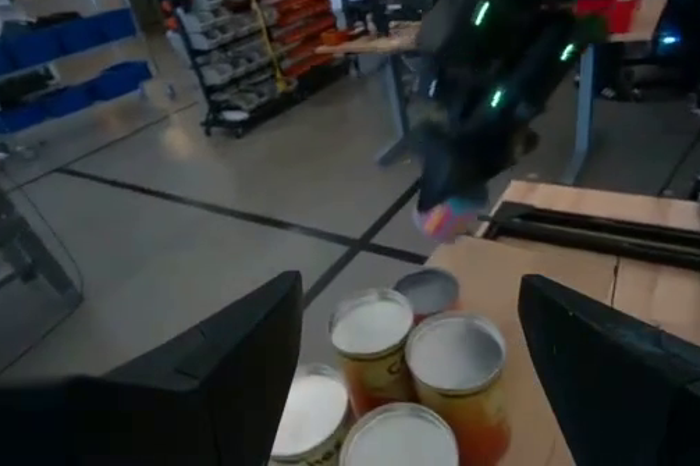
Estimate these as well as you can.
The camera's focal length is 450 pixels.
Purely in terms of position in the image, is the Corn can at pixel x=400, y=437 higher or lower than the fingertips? lower
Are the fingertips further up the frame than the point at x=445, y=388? yes
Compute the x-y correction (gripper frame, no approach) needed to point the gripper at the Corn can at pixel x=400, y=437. right 0.1 centimeters / down 15.6 centimeters
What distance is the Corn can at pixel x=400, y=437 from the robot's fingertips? 19.0 centimeters
